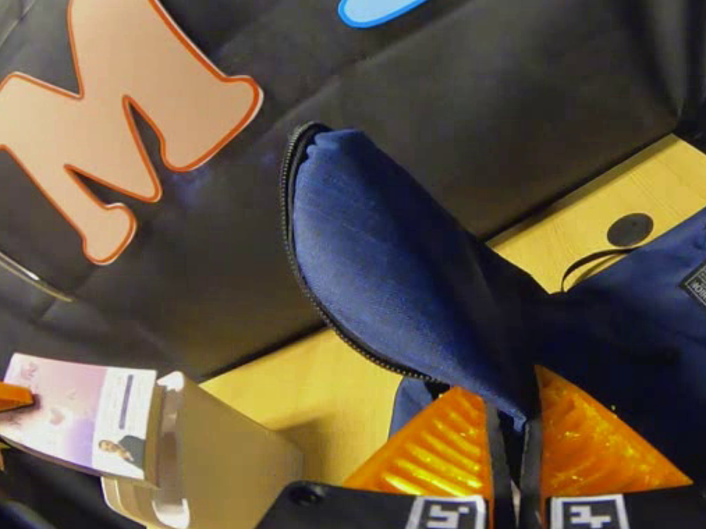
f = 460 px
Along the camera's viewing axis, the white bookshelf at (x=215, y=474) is 412 millimetres out.
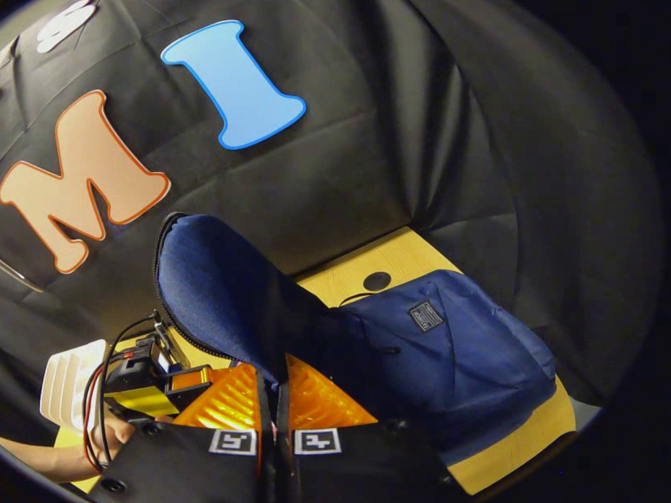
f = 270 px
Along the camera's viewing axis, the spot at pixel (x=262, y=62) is 317 millimetres out.
